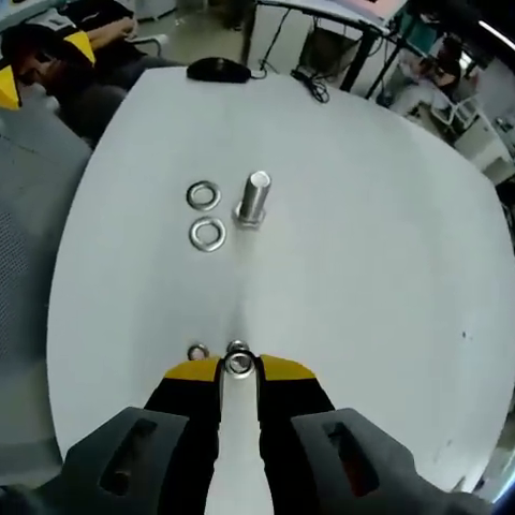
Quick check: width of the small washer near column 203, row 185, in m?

approximately 0.036 m

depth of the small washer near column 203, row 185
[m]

approximately 0.239 m

